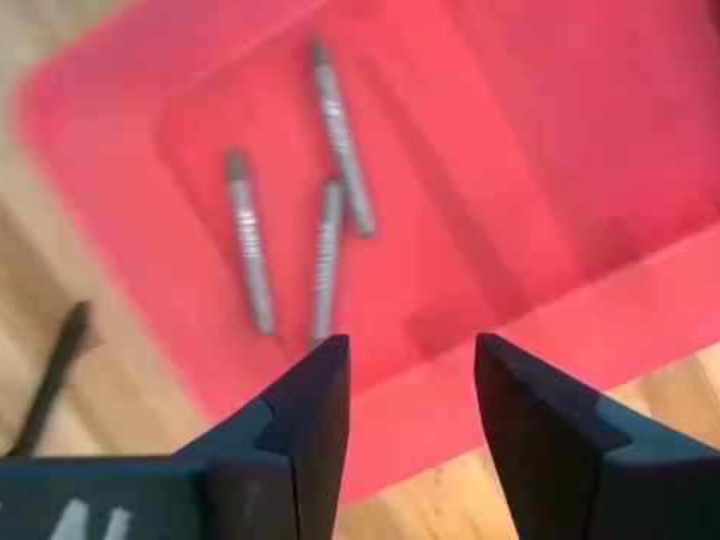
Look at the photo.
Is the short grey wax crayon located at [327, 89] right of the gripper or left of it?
left

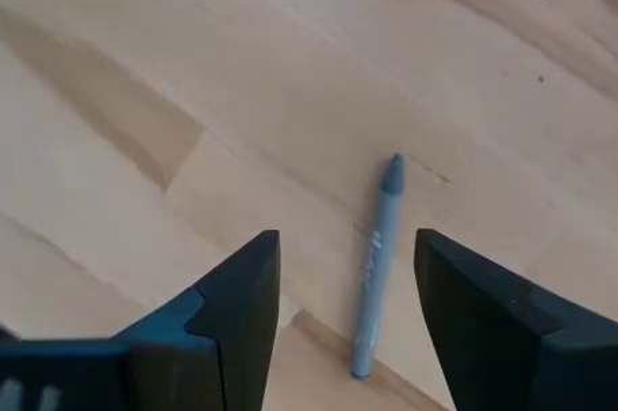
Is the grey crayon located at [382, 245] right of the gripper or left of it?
right

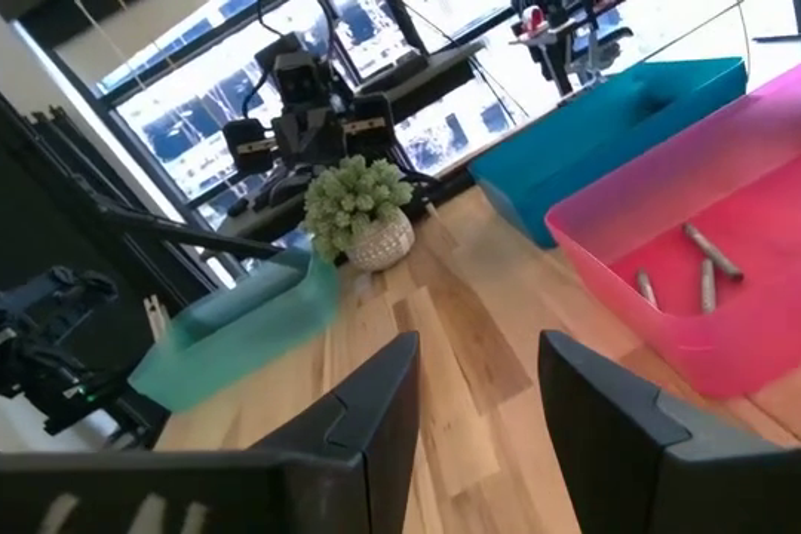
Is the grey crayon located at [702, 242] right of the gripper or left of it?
right

